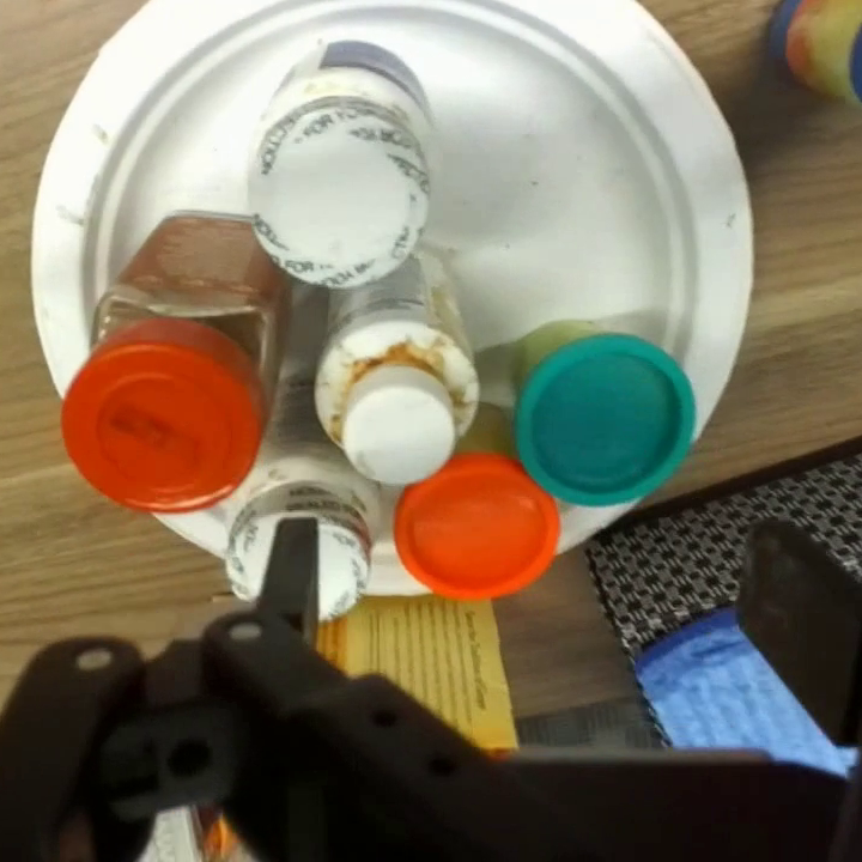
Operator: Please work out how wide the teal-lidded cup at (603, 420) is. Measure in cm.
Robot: Looks like 5.0cm.
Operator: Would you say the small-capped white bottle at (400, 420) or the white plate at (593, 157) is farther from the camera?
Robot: The white plate.
